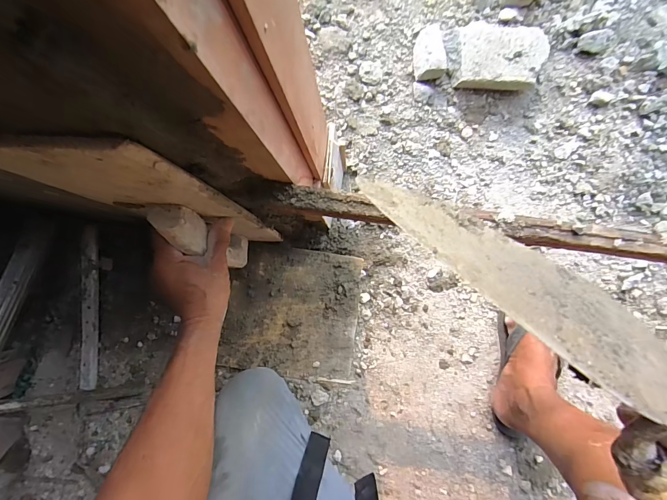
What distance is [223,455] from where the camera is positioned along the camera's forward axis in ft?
1.57

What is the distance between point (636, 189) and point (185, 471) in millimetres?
837

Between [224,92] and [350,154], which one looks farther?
[350,154]

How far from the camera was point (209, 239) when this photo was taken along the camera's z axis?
1.353 ft

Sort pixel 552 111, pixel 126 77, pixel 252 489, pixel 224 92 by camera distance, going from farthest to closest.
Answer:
pixel 552 111
pixel 252 489
pixel 224 92
pixel 126 77

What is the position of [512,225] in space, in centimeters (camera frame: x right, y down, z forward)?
(16.9, -2.3, 32.5)

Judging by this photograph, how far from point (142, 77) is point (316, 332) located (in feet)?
1.83

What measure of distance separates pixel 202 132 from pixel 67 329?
69.4cm

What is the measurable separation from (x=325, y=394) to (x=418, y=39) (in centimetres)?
70.4

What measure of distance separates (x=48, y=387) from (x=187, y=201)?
0.64m

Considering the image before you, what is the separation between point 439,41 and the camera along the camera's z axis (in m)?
0.64

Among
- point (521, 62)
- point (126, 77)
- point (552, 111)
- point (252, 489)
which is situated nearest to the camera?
point (126, 77)

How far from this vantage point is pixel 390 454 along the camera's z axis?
25.30 inches

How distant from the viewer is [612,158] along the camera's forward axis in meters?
0.65

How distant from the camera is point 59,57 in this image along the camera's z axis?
127mm

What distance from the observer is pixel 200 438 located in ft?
1.09

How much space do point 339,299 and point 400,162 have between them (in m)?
0.29

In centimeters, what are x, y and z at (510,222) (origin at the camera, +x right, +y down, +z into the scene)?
(16.6, -2.6, 32.3)

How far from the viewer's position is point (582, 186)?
0.65m

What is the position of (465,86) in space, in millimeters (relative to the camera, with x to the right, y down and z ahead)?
(248, -307, 647)

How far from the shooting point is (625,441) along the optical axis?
0.504 ft

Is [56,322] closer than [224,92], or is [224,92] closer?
[224,92]

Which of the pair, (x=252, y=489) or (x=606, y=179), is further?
(x=606, y=179)
